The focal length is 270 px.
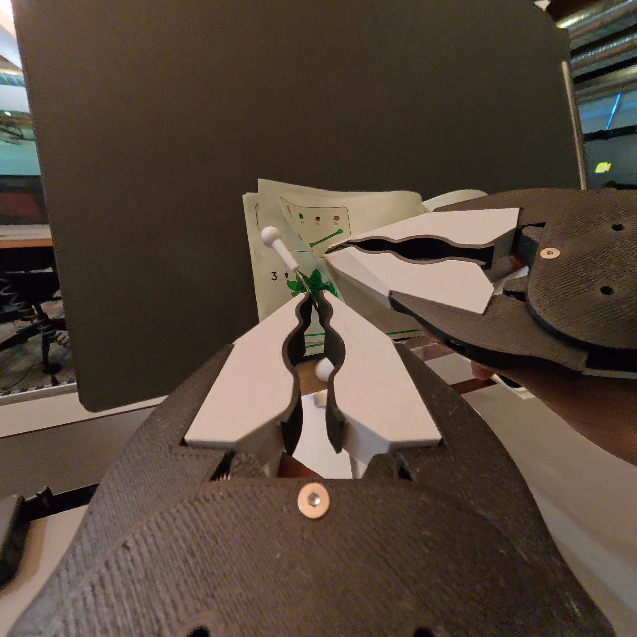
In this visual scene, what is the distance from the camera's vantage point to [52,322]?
1.604 m

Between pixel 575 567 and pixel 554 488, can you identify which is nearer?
pixel 575 567

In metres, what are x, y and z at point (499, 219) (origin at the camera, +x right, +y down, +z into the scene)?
(0.085, -0.046, 0.126)

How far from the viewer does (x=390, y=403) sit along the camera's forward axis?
2.91 inches

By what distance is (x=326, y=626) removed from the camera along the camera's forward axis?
0.037 m

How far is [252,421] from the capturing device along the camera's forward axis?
6.8cm

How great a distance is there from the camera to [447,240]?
13.2cm

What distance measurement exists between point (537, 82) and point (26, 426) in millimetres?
653

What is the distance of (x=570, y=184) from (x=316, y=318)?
12.97 inches

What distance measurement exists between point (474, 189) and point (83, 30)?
269 millimetres

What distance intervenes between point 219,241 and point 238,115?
7.5 centimetres

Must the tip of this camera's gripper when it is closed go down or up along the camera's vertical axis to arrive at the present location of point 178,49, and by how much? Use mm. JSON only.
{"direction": "up", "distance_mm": 130}

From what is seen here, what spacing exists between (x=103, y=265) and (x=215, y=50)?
0.135 m

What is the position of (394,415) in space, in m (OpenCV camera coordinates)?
(0.020, 0.026, 0.070)

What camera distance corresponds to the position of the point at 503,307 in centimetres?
10.4

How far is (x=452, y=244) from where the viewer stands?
0.129 metres

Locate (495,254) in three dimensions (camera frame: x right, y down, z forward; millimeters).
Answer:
(85, -31, 129)

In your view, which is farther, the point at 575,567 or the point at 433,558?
the point at 575,567

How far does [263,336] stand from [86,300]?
95mm

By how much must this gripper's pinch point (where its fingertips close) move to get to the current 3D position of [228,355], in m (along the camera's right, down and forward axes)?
(-0.030, 0.027, -0.063)

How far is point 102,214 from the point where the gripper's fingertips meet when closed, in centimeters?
11.3

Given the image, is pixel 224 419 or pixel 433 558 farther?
pixel 224 419

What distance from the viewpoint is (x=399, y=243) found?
0.473ft

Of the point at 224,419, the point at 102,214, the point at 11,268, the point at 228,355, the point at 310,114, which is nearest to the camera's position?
the point at 224,419

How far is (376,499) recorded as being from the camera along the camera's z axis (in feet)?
0.165

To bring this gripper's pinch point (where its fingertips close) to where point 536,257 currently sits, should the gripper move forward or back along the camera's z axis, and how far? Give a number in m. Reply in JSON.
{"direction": "back", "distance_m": 0.047}

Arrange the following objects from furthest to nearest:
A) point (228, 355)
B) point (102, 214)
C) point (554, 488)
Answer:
1. point (554, 488)
2. point (102, 214)
3. point (228, 355)
